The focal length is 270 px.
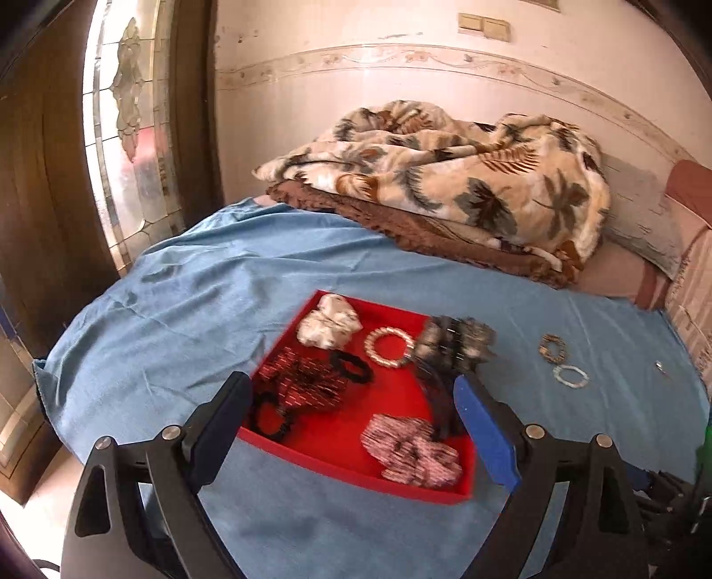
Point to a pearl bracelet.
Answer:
(388, 348)

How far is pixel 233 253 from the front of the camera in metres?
0.54

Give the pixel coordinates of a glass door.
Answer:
(129,134)

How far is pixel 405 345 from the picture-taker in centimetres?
36.0

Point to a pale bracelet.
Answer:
[571,377]

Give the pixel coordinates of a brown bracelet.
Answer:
(553, 348)

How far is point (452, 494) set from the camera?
0.17 meters

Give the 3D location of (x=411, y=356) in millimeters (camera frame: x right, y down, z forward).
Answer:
(69, 69, 317)

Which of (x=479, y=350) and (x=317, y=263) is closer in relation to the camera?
(x=479, y=350)

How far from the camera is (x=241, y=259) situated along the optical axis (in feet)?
1.61

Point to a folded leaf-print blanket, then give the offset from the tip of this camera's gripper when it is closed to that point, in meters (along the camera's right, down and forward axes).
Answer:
(445,178), offset (0.195, -0.289, 0.388)

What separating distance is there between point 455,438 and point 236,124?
1.27 meters

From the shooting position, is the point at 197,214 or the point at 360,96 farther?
the point at 197,214

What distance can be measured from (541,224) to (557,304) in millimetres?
172

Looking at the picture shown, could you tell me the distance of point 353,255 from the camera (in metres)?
0.56

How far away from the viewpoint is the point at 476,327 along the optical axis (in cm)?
30.9

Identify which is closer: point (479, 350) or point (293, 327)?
point (479, 350)

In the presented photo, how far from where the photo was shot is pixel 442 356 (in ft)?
0.99

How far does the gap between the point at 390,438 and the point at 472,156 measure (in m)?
0.59

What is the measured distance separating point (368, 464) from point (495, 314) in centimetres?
33.3

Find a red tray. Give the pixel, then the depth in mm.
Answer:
(403, 483), 187 mm

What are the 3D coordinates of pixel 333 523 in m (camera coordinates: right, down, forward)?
(-0.017, 0.193, 0.176)

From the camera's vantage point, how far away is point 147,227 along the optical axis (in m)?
0.78
